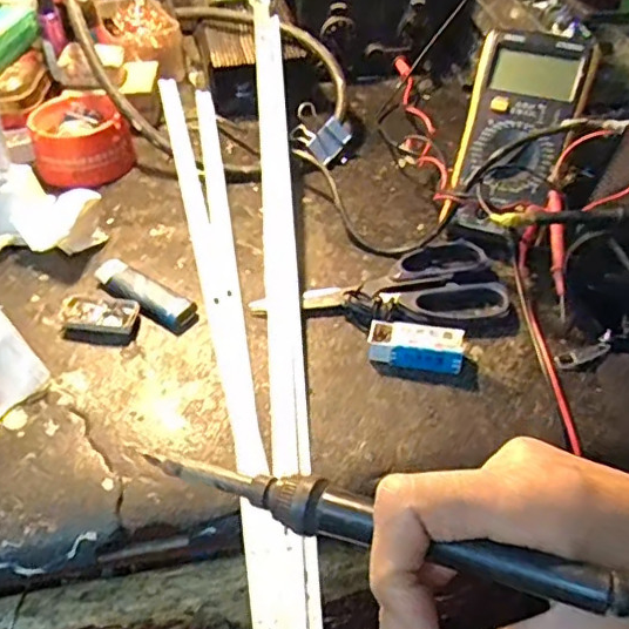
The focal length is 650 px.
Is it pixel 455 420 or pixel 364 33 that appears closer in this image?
pixel 455 420

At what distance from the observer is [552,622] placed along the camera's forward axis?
21.5cm

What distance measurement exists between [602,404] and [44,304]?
383 mm

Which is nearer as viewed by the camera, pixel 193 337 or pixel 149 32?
pixel 193 337

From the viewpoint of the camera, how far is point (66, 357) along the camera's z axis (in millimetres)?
434

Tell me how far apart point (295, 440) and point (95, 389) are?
13.2 cm

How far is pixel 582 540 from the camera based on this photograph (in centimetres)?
20.6

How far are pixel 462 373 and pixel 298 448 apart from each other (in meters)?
0.12

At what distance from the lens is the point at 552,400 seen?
1.346ft

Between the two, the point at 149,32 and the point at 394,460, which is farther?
the point at 149,32

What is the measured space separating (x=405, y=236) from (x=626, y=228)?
17.0 centimetres

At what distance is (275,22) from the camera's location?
647 mm

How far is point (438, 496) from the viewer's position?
207mm

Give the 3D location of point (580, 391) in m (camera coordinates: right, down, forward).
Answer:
(0.172, 0.050, 0.421)

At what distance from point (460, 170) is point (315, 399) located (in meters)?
0.23

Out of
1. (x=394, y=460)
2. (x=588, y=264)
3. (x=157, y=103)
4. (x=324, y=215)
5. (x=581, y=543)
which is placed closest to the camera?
(x=581, y=543)

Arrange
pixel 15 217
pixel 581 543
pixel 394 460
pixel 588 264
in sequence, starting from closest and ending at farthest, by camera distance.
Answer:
1. pixel 581 543
2. pixel 394 460
3. pixel 588 264
4. pixel 15 217

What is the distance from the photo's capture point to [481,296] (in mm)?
470

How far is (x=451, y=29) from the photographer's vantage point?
2.336 feet

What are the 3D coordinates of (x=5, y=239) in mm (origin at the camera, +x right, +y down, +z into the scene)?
(-240, -58, 512)

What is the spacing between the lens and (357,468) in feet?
1.25

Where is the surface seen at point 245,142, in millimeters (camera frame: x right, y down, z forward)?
(-66, -166, 630)

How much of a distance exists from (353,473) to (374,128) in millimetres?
380
